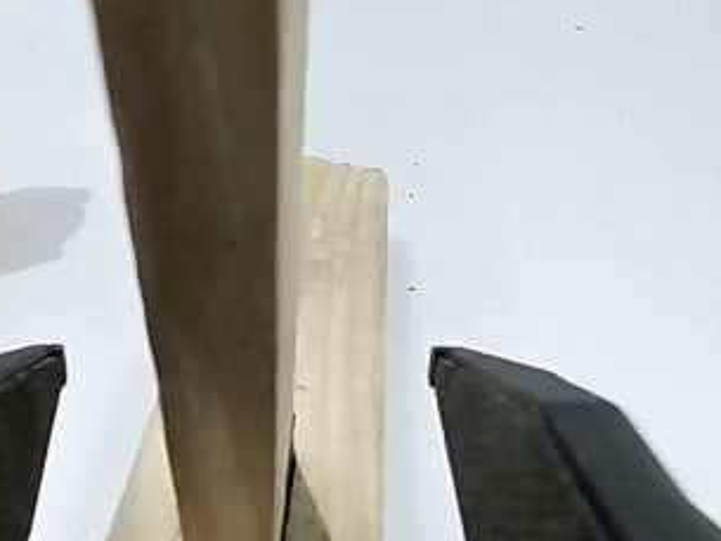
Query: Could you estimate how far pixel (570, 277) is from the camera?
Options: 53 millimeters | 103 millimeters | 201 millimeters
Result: 201 millimeters
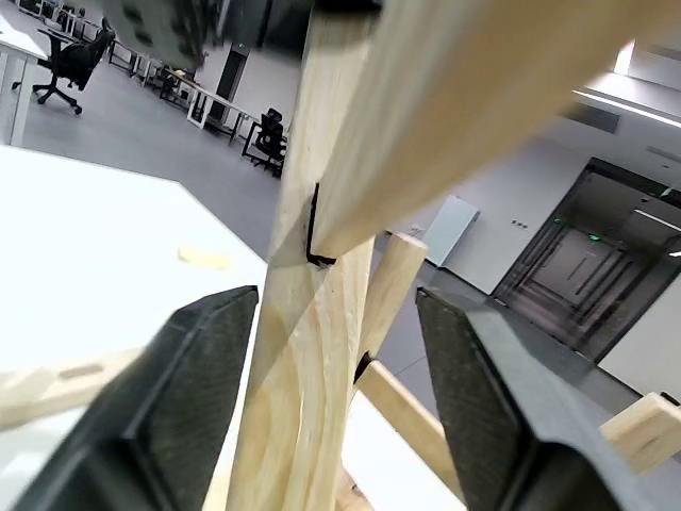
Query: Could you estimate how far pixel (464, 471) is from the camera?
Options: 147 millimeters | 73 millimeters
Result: 73 millimeters
